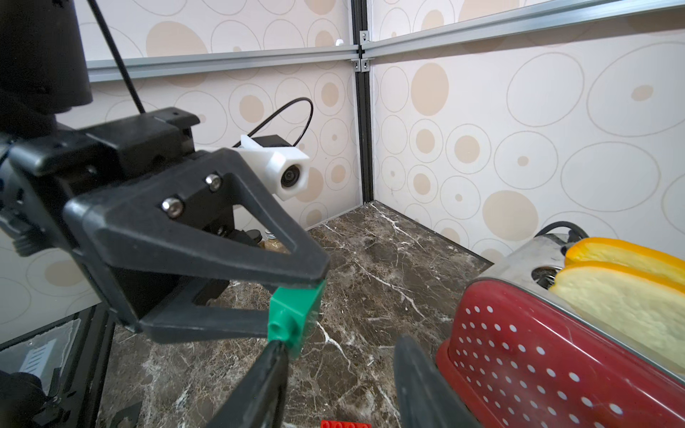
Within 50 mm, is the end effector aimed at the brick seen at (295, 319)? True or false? true
